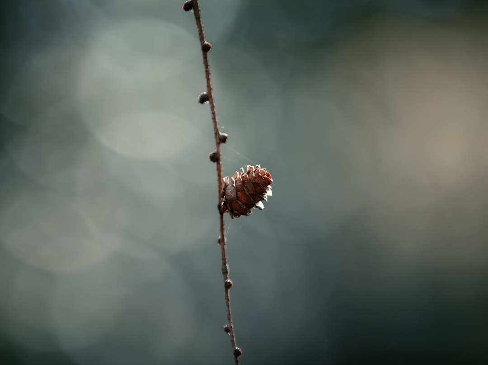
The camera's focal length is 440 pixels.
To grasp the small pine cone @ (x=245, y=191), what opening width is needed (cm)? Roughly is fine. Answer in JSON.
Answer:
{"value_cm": 2}
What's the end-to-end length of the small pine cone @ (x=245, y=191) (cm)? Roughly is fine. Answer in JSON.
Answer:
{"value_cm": 3}
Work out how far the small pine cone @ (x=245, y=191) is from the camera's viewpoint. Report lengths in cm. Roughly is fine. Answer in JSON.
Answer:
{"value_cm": 19}
